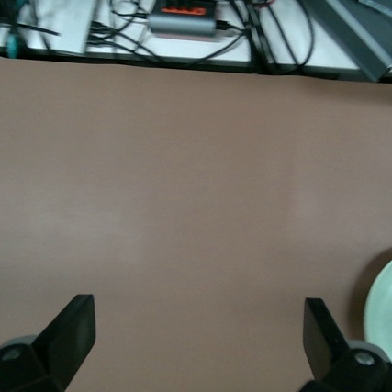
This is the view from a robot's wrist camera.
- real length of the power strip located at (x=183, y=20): 9.1 cm
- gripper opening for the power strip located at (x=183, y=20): 4.4 cm
